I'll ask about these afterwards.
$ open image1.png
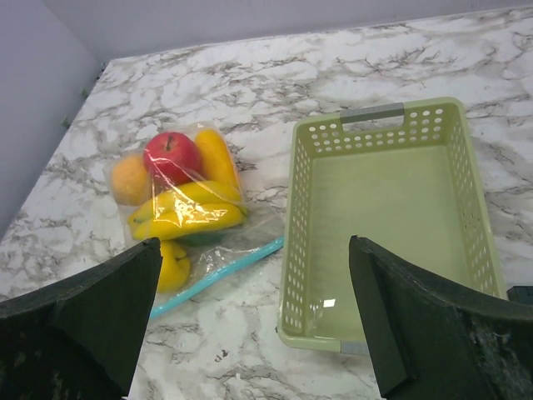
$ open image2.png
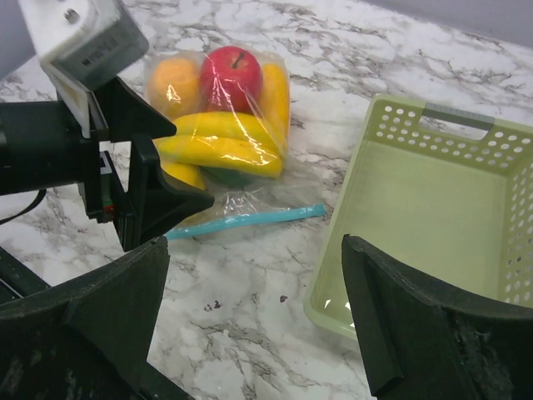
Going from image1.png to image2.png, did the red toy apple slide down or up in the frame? Up.
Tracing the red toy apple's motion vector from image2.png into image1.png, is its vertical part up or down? Down.
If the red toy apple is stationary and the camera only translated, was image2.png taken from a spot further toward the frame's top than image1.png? No.
